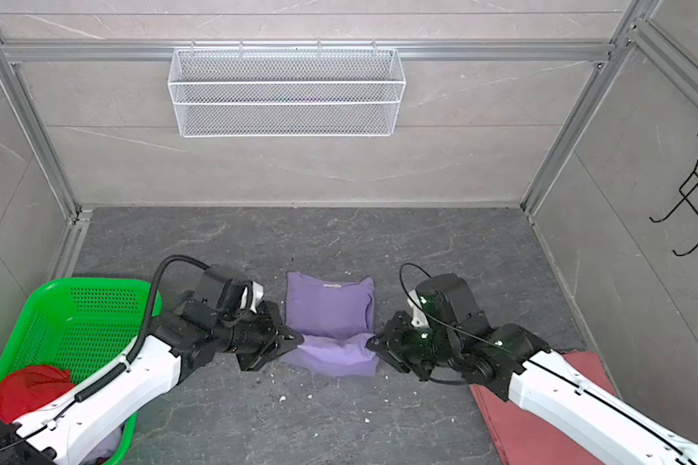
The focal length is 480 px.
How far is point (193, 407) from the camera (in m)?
0.90
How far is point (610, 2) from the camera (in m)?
0.88
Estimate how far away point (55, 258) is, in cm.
118.9
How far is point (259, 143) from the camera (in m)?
1.11
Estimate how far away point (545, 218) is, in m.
1.24
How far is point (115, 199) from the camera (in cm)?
125.5
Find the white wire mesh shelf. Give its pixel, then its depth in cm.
(371, 93), 90.3 cm
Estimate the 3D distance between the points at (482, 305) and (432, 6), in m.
0.61
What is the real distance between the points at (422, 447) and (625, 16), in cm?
87.3
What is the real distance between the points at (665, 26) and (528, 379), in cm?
74.6
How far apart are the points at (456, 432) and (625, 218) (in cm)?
55.1
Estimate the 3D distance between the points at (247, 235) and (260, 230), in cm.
3.6
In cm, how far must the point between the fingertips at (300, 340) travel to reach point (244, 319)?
13.1
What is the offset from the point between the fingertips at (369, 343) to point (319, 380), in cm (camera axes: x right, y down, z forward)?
-7.4, 9.6, 12.2
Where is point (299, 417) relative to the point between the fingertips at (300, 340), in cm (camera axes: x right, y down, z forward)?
0.3, 16.2, 9.5
